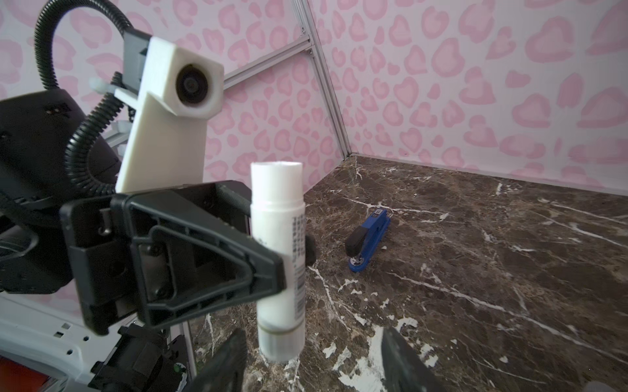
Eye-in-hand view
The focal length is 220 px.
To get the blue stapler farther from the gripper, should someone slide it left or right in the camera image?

Right

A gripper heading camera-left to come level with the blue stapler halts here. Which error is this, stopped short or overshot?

Overshot

